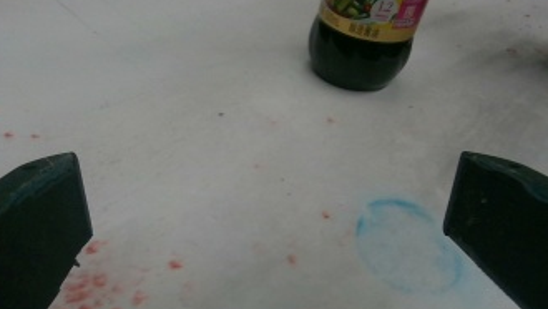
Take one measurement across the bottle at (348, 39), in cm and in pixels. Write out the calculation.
True span ~ 6.3 cm
Edges: (309, 39), (412, 39)
Span in the image = 412 - 309 = 103 px
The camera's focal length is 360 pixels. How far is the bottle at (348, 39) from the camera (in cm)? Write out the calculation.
Depth = focal length * true span / span in the image = 360 * 6.3 / 103 = 22.0 cm
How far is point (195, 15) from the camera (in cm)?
29.0
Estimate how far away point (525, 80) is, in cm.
27.1
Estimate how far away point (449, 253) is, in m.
0.153
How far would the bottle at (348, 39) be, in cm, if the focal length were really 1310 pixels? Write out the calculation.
Depth = focal length * true span / span in the image = 1310 * 6.3 / 103 = 80.1 cm
